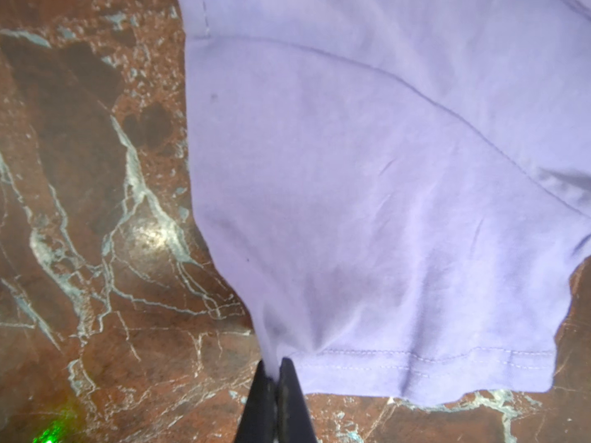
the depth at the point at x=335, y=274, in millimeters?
117 millimeters
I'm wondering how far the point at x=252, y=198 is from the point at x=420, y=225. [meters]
0.066 meters
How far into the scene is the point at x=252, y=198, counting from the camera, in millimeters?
106 millimeters
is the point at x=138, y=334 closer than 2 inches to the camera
no
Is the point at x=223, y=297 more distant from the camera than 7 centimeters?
yes
